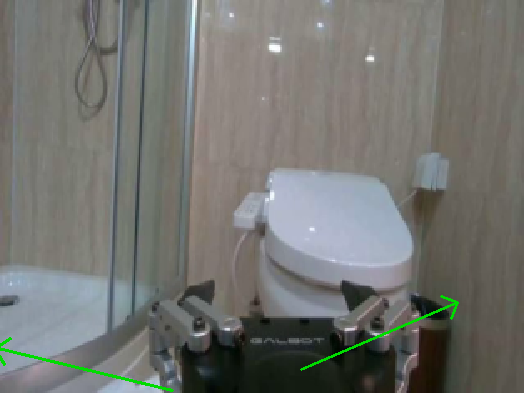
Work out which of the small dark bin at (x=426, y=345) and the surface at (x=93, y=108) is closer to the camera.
The small dark bin at (x=426, y=345).
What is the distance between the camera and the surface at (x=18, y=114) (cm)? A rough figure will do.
118 cm.
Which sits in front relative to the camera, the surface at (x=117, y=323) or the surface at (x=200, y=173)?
The surface at (x=117, y=323).
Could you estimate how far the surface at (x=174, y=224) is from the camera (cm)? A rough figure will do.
113 cm.
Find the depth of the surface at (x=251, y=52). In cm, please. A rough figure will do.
115 cm.
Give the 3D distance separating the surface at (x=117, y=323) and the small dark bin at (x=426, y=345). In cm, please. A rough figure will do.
97 cm.
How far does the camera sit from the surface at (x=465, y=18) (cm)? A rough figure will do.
92 cm.
